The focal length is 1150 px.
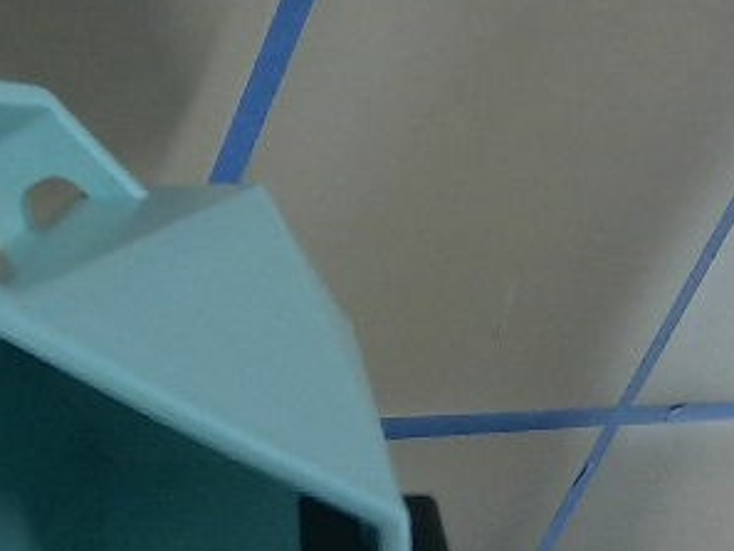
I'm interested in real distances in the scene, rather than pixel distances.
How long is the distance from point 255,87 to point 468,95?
76 mm

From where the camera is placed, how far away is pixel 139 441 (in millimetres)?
221

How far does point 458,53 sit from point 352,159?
0.143 ft

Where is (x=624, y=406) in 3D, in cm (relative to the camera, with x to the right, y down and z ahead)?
(10.8, 5.4, 50.3)

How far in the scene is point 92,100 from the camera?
0.874 ft

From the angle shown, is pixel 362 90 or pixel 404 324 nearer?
pixel 362 90

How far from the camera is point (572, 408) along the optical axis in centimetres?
47.7

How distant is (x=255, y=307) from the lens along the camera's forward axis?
0.16 m

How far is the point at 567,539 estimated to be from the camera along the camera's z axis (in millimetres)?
539

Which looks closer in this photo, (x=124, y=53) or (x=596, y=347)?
(x=124, y=53)

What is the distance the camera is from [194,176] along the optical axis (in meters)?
0.30

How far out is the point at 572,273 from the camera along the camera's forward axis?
42.4cm

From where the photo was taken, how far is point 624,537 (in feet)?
1.88

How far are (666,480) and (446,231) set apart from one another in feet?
0.82

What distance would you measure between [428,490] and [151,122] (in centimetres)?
22.0

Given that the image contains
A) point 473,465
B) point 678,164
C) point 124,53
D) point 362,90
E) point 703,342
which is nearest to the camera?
point 124,53

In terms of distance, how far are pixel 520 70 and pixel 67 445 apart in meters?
0.19

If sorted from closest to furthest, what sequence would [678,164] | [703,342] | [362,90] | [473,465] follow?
1. [362,90]
2. [678,164]
3. [473,465]
4. [703,342]

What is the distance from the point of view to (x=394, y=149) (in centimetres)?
33.5

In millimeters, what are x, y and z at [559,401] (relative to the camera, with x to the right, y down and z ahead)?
(76, 49, 469)

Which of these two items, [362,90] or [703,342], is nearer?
[362,90]

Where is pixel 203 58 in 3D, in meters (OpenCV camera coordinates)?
(-0.040, -0.054, 0.278)

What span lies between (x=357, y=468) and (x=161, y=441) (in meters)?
0.09
